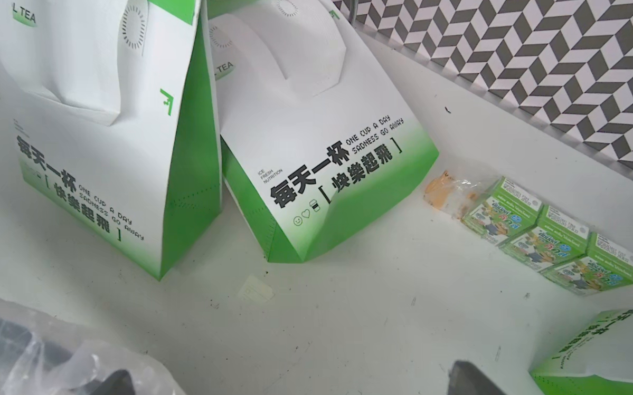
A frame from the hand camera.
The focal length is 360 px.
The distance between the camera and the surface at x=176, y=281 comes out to thirty-eight centimetres.
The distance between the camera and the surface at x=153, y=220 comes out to thirty centimetres.
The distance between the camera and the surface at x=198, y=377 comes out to thirty-five centimetres.
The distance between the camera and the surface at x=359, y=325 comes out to thirty-nine centimetres.
